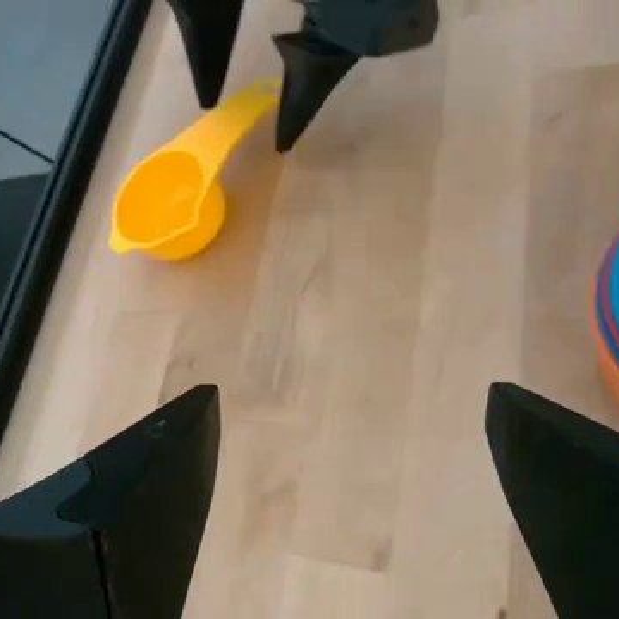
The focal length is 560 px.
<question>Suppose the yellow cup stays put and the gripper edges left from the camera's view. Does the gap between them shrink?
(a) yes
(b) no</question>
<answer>(a)</answer>
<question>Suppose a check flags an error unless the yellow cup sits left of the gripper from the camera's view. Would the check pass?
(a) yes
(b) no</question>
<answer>(a)</answer>
